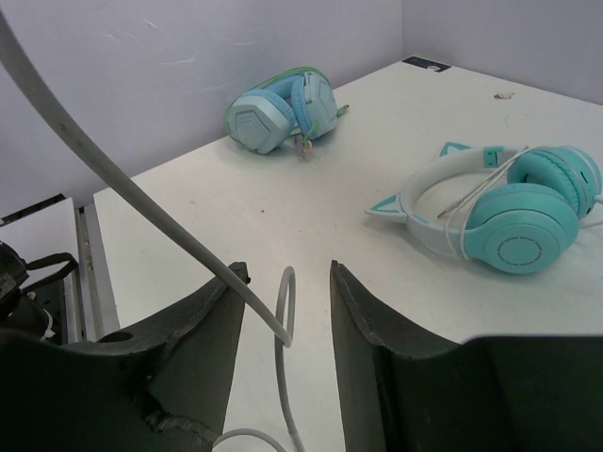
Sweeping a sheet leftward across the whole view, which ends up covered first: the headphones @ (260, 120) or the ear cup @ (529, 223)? the ear cup
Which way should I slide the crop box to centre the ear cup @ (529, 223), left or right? right
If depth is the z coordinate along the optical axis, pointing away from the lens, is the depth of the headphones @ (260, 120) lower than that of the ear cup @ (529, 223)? no
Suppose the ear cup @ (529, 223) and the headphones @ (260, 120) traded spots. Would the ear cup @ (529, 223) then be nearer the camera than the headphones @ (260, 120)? no
